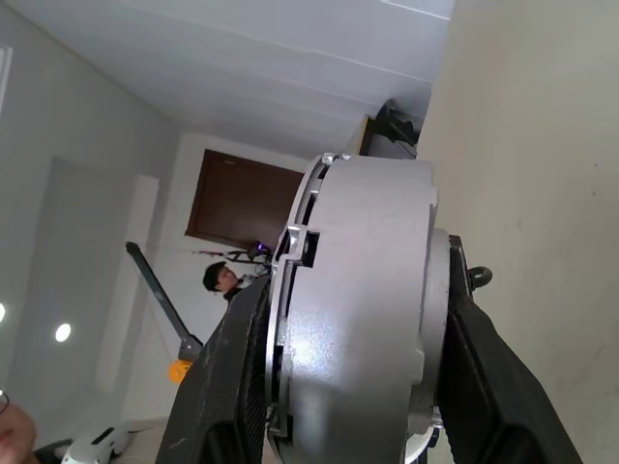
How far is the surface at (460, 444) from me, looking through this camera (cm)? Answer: About 7.0 cm.
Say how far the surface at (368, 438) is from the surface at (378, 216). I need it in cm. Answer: My estimate is 4.3 cm.
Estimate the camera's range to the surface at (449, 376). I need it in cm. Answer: Somewhere near 7.6 cm.
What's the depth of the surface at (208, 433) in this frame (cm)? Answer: 5.9 cm, roughly.
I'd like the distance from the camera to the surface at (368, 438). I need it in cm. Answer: Roughly 7.0 cm from the viewpoint.
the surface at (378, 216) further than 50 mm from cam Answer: Yes
